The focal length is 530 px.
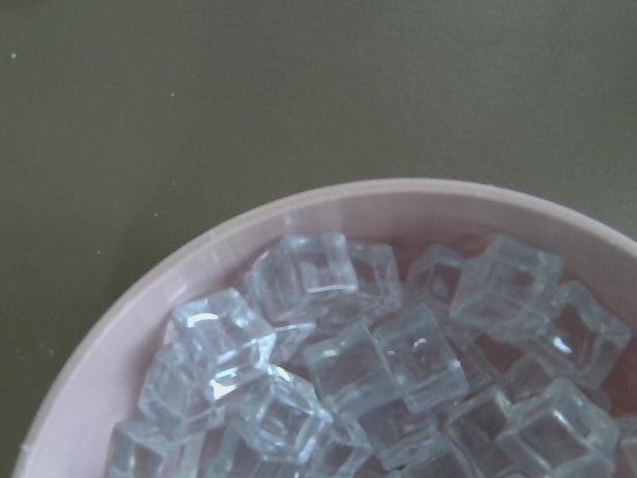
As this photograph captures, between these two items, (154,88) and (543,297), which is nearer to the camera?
(543,297)

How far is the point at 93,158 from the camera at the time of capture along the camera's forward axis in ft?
0.763

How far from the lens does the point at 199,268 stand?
0.140 meters

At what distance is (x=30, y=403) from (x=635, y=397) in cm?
23.2

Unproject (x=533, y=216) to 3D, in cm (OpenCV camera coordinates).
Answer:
(5.4, -0.6, 13.4)

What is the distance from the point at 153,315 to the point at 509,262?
102mm

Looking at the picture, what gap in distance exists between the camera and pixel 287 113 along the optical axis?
0.766 ft

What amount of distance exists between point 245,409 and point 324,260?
5.6cm

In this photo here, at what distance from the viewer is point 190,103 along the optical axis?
0.768 ft

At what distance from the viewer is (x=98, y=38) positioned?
23.6 cm

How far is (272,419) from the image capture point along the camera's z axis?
0.168 metres

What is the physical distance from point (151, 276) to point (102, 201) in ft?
0.388

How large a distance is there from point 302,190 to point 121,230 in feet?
0.267

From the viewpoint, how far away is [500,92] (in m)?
0.233

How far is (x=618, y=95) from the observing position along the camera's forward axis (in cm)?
23.3

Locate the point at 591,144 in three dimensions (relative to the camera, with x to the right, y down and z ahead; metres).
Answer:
(0.118, -0.041, 0.232)

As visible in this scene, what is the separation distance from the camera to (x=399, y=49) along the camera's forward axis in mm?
235

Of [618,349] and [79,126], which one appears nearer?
[618,349]

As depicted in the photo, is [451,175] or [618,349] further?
[451,175]

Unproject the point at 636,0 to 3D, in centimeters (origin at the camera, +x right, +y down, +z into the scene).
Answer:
(14.1, -10.6, 23.6)

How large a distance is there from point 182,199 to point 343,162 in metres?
0.073
